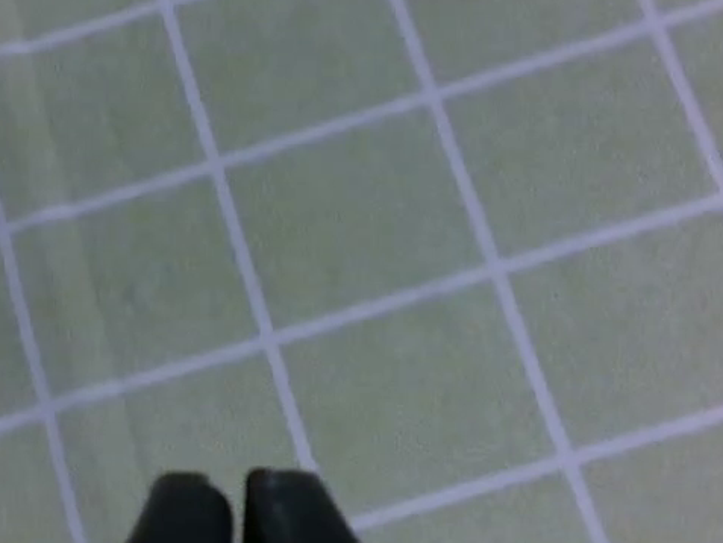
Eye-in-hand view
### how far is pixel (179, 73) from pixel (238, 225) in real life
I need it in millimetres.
36

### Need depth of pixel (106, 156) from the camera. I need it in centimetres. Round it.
28

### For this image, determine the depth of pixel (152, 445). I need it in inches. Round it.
11

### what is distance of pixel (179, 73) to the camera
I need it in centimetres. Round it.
29

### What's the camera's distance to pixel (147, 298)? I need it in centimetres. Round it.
28

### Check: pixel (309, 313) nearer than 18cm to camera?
No

